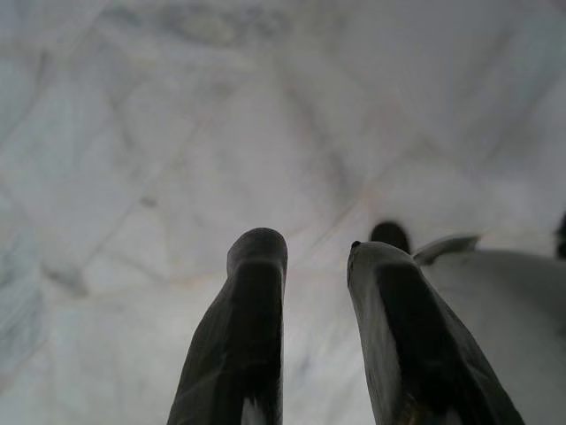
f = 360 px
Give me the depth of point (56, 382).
About 0.815 m.
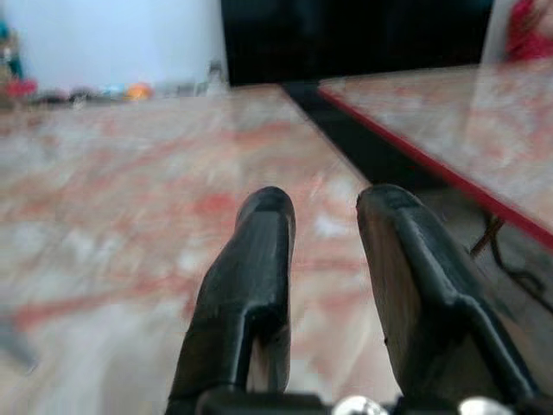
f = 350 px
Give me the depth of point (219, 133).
About 0.581 m.
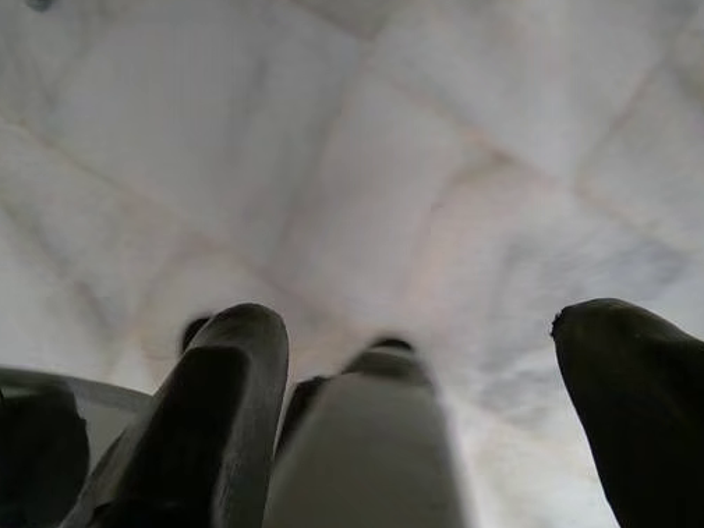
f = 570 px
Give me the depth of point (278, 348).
About 0.100 m.
